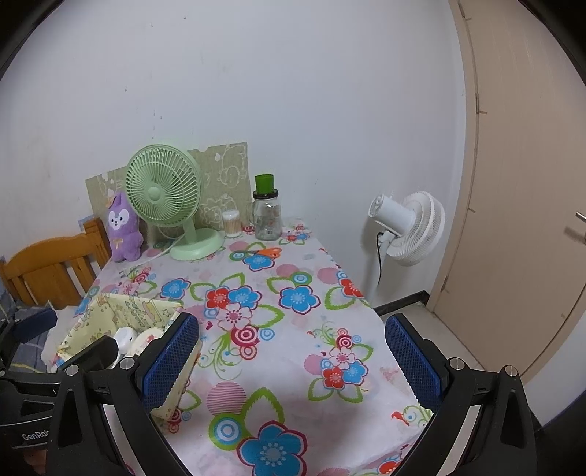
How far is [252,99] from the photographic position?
56.9 centimetres

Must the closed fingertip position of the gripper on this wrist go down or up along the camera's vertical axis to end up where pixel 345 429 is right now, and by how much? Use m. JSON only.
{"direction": "down", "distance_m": 0.188}

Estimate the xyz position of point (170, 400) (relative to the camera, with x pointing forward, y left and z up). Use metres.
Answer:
(0.219, 0.160, -0.198)

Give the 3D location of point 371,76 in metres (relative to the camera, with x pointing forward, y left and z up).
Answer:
(0.600, -0.293, 0.633)

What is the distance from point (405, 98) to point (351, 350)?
3.008 feet

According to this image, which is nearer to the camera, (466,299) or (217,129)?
(217,129)

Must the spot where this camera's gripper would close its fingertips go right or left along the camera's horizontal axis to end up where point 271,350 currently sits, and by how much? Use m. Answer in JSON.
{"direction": "left", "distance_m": 0.032}

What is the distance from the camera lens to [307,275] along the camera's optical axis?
19.85 inches

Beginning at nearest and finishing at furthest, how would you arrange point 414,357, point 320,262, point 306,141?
point 414,357 < point 320,262 < point 306,141

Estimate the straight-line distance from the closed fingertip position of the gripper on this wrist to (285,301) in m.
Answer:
0.308

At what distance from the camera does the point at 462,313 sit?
991 millimetres

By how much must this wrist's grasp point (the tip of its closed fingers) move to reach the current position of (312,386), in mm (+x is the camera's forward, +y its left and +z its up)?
(145, -29, -153)

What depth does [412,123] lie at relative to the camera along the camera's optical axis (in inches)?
28.52

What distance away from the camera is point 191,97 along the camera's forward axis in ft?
1.686

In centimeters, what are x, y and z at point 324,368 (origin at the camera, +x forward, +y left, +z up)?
(29.9, -4.9, -17.4)

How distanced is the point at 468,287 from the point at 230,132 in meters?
1.330

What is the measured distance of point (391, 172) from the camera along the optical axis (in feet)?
2.664

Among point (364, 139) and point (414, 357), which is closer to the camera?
point (414, 357)

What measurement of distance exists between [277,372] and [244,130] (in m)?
0.646

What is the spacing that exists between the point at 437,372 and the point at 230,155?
2.349ft

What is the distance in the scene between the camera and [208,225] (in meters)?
0.729

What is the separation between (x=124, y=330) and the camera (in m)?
0.286

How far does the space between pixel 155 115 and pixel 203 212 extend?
36.7cm

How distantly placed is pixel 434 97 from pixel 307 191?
760 millimetres

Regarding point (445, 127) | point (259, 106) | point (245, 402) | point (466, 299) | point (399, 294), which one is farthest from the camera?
point (399, 294)

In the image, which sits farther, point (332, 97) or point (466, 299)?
point (466, 299)

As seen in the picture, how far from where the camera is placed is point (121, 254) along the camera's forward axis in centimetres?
56.5
